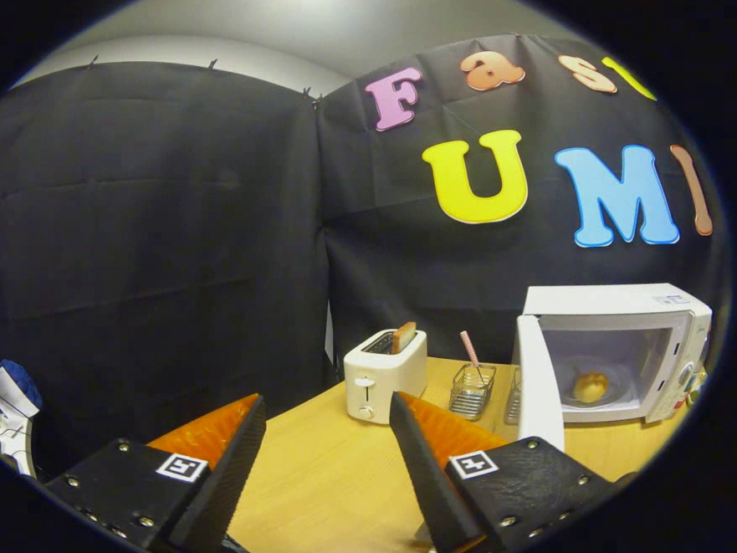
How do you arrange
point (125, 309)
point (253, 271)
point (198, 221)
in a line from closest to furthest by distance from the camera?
point (125, 309), point (198, 221), point (253, 271)

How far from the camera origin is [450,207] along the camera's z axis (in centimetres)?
76.1

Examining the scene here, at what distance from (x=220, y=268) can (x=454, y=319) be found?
0.698m

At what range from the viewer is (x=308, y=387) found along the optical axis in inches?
35.51

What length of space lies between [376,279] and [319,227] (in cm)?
31.0

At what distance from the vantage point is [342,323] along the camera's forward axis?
1.015 metres

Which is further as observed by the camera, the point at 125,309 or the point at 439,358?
the point at 439,358

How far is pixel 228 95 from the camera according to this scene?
694mm

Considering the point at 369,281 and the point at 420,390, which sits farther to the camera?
the point at 369,281

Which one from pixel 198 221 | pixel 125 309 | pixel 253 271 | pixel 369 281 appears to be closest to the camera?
pixel 125 309

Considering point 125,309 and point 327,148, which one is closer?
point 125,309

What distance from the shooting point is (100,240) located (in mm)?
437

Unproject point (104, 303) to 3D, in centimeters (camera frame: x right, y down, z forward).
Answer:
(-65.4, 6.7, 44.2)

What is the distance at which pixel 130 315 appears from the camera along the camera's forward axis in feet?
1.628

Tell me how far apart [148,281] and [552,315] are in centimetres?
86.1

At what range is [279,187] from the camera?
0.854m

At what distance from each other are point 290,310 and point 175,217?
1.634ft

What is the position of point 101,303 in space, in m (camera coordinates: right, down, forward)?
(-0.658, 0.066, 0.436)

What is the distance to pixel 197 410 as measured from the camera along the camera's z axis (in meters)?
0.595

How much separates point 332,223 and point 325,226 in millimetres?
30

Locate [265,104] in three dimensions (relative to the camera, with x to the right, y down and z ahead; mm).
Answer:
(-363, -778, 810)

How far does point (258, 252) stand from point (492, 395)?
776 mm

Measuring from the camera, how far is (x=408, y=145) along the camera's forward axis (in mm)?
820
